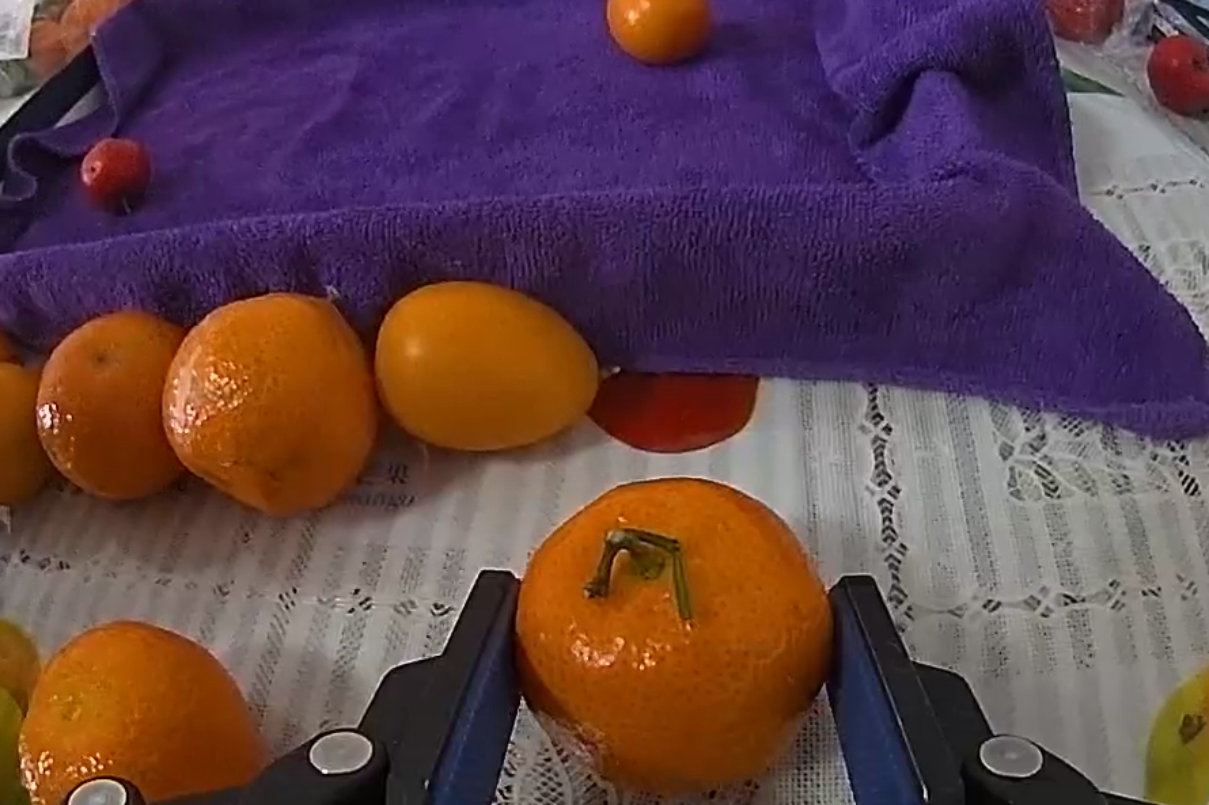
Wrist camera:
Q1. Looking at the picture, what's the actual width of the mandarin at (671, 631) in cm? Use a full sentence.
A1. The real-world width of the mandarin at (671, 631) is close to 3.8 cm.

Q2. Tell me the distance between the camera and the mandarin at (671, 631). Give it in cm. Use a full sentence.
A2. From the lens, the mandarin at (671, 631) is about 9.4 cm away.

